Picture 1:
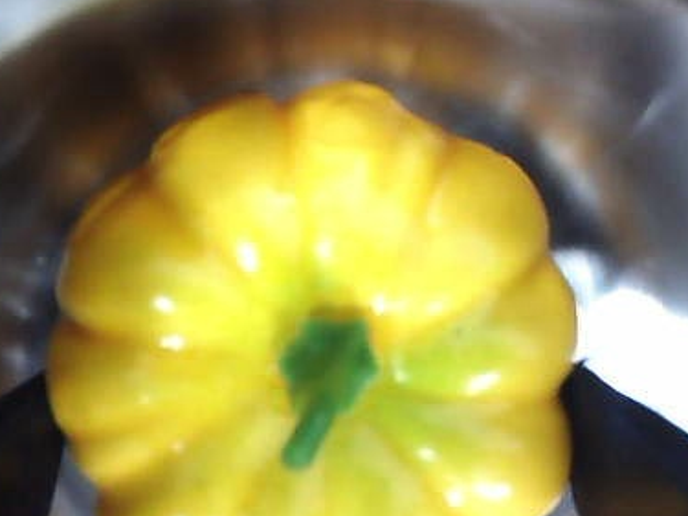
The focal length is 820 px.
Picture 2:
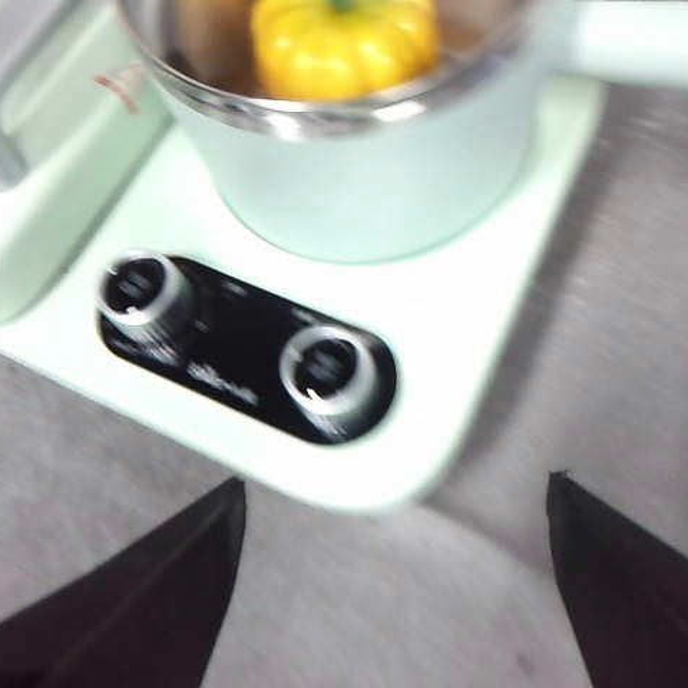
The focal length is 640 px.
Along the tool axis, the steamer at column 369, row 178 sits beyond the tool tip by 12.3cm.
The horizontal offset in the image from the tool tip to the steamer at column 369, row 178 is 0.9cm to the left.
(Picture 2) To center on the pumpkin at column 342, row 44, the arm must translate left.
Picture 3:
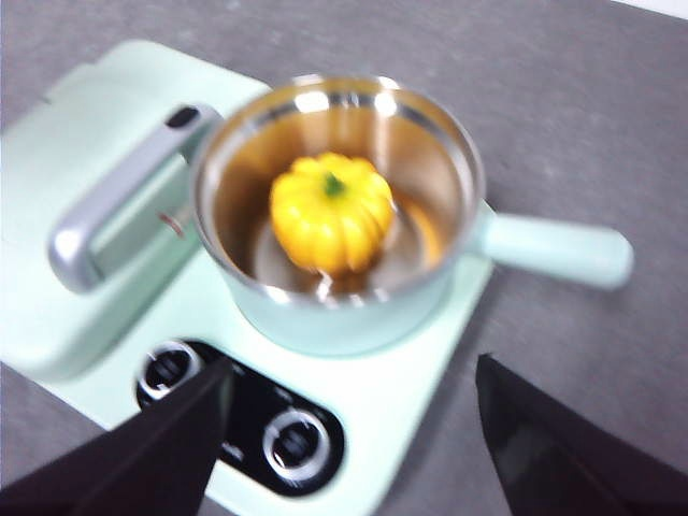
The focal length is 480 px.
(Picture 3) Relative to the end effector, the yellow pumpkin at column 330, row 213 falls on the left.
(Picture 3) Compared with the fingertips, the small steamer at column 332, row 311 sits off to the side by 1.0cm to the left.
